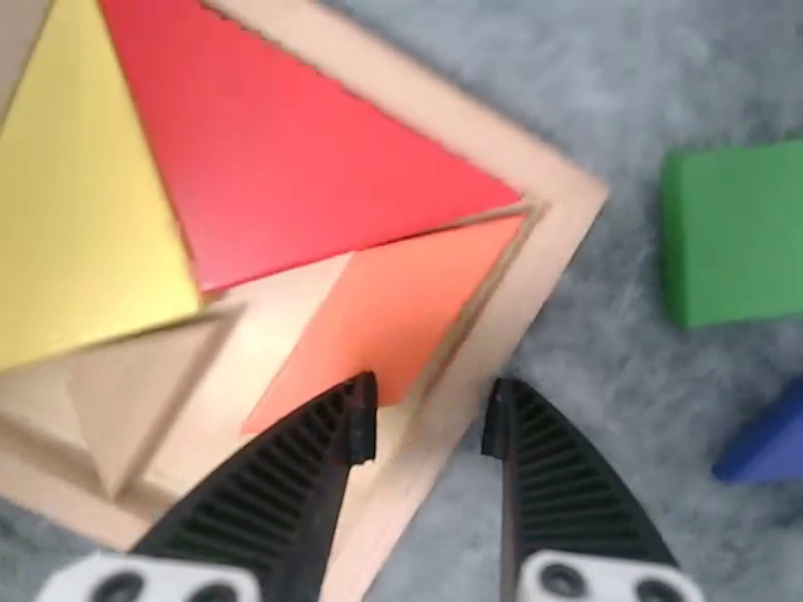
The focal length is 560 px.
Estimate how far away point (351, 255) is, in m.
0.115
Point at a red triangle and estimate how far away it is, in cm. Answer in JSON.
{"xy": [285, 172], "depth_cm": 10.9}
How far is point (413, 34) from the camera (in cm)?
11.3
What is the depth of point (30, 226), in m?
0.110
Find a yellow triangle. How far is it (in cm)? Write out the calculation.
Position in the image: (93, 260)
Endpoints: (26, 68), (101, 339)
Apparent size = sqrt((101 - 26)**2 + (339 - 68)**2) = 281 px
Actual size ~ 5.3 cm
Depth = focal length * actual size / apparent size = 560 * 5.3 / 281 = 10.6 cm
